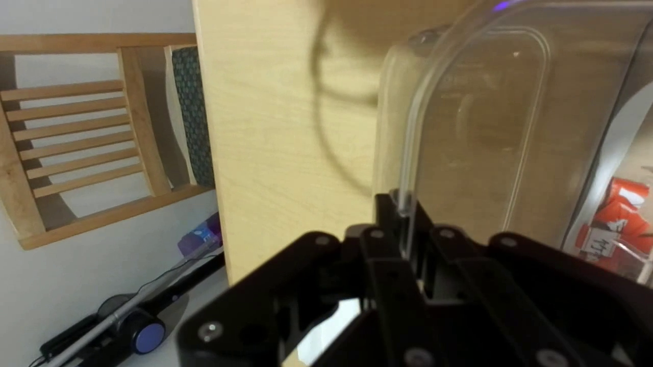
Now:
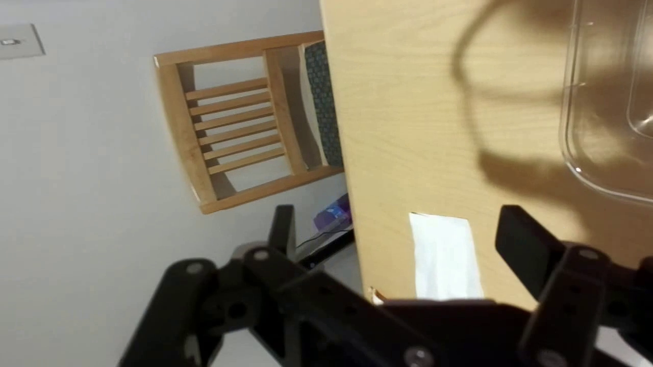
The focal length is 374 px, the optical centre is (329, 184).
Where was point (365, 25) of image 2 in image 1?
[249, 57]
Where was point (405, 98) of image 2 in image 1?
[293, 147]
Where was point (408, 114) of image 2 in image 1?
[296, 164]
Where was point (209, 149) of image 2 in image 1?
[36, 164]
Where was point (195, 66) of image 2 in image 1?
[17, 58]
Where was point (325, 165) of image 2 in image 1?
[194, 184]
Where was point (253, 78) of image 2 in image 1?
[104, 80]
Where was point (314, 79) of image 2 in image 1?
[183, 89]
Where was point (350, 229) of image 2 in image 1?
[218, 254]
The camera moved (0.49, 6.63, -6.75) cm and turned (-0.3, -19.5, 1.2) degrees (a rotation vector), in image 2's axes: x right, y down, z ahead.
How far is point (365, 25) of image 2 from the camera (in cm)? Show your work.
Same point in image 1: (249, 57)
Lens distortion: small
With the camera's turn undone = (249, 57) rotated by (0.3, 19.5, -1.2) degrees = (375, 57)
Parallax in y = 57 - 25 = 32 px
Pixels from centre = 57 - 184 = -127 px
Depth = (focal length × move down - pixels from centre × move ahead) / parallax = (374 × 6.63 - (-127) × (-6.75)) / 32 = (2479.62 - 857.25) / 32 = 1622.37 / 32 = 50.7 cm
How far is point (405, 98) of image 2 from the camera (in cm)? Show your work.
Same point in image 1: (293, 147)
Lens distortion: small
With the camera's turn undone = (293, 147) rotated by (0.3, 19.5, -1.2) degrees = (421, 143)
Parallax in y = 143 - 98 = 45 px
Pixels from centre = 143 - 184 = -41 px
Depth = (focal length × move down - pixels from centre × move ahead) / parallax = (374 × 6.63 - (-41) × (-6.75)) / 45 = (2479.62 - 276.75) / 45 = 2202.87 / 45 = 49.0 cm
